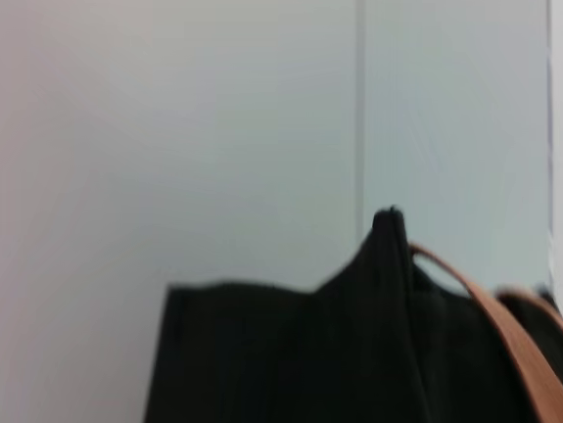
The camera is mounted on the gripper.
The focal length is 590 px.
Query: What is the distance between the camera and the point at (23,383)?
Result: 35.7 cm
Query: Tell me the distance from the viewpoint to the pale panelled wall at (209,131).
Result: 42.8 cm
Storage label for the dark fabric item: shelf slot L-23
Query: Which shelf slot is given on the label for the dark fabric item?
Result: Slot L-23
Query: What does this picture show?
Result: A blurry dark fabric item, possibly a bag, with an orange-brown strap or loop at the right, in front of a pale surface with vertical lines.
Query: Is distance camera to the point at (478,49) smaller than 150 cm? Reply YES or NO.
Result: YES
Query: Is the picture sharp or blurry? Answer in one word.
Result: Blurry
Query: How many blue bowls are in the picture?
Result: There are no blue bowls in the picture.
